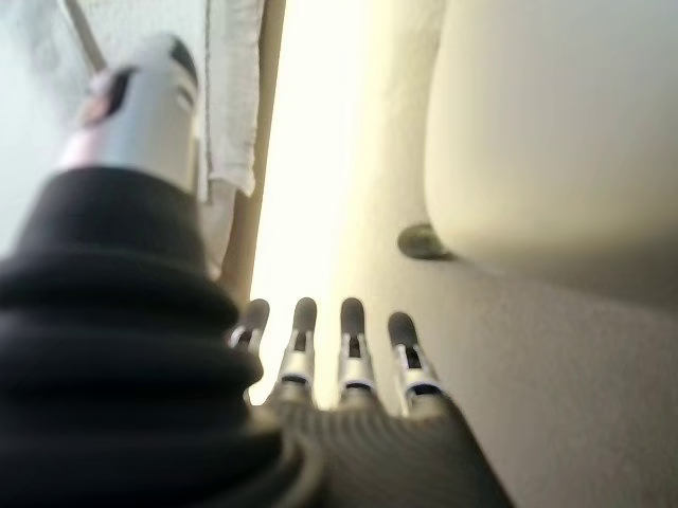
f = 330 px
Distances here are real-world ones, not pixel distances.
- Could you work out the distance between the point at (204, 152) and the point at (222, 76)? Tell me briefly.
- It's about 11.6 centimeters.
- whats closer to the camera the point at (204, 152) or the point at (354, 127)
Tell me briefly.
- The point at (204, 152), I think.
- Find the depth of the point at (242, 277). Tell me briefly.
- The depth is 58.3 centimeters.
